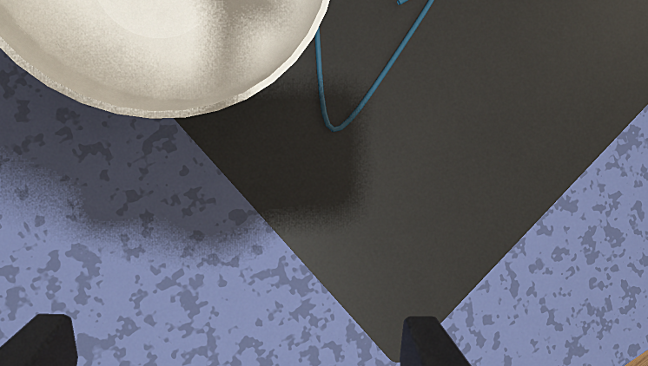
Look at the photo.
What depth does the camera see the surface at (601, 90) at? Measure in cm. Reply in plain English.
It's about 36.9 cm away.

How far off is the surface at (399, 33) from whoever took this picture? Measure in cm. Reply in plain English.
Looks like 32.7 cm.

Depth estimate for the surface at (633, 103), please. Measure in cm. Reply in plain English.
37.6 cm from the camera.

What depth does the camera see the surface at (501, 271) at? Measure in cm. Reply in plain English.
Depth: 34.8 cm.

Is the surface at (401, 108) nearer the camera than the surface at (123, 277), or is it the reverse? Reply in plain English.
The surface at (123, 277), I think.

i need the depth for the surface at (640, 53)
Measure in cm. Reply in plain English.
About 37.8 cm from the camera.

